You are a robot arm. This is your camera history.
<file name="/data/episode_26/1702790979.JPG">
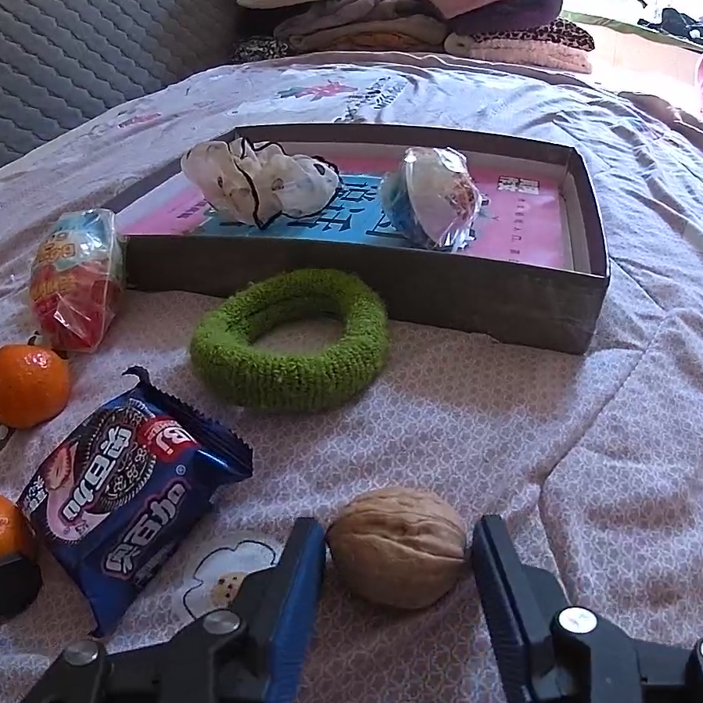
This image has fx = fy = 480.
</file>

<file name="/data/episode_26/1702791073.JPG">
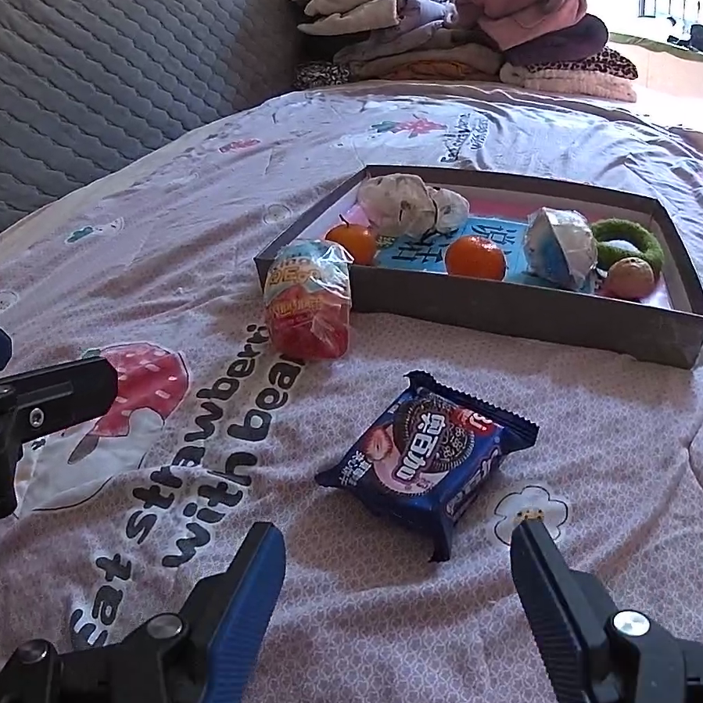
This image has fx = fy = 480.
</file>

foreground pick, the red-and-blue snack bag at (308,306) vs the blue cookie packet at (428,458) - The blue cookie packet
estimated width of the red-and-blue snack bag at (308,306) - 4.9 cm
